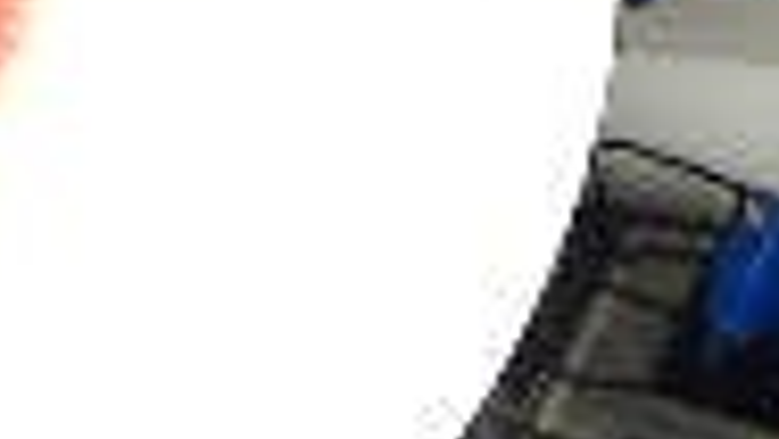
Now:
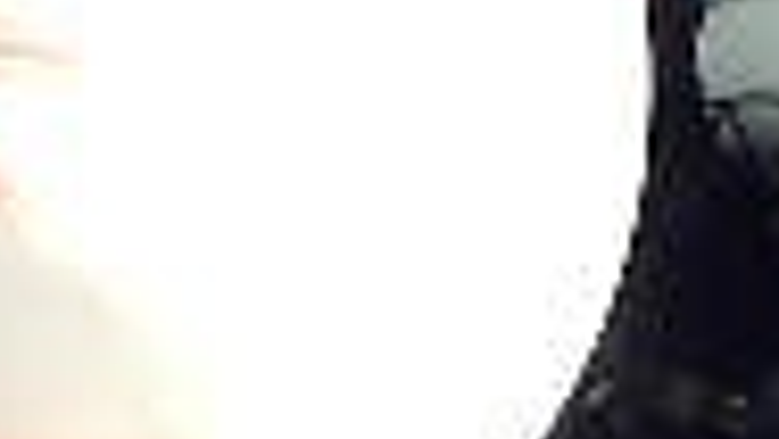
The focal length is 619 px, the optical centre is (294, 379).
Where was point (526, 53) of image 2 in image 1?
[513, 21]
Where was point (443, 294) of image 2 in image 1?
[383, 272]
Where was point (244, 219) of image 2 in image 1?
[176, 107]
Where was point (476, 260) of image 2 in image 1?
[423, 240]
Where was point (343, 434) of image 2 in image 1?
[243, 436]
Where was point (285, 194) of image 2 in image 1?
[236, 90]
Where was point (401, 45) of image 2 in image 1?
out of view
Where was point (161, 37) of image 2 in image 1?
out of view
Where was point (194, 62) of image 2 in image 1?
out of view
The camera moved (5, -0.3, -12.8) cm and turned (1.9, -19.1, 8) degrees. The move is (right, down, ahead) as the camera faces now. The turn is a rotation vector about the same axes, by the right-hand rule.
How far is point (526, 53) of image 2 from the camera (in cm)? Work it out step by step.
Match in image 1: (513, 21)
Lens distortion: too large to triangulate
Estimated depth: about 46.7 cm
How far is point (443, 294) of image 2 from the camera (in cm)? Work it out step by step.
Match in image 1: (383, 272)
Lens distortion: small
Corrected for the turn = (383, 272) rotated by (-1.9, 19.1, -8) degrees = (594, 255)
Disparity in x = 594 - 443 = 151 px
Pixels from centre = 594 - 294 = 300 px
Depth = (focal length * move right - pixels from centre * move ahead) / disparity = (619 * 5 - 300 * (-12.8)) / 151 = (3095 - (-3840)) / 151 = 6935 / 151 = 45.9 cm
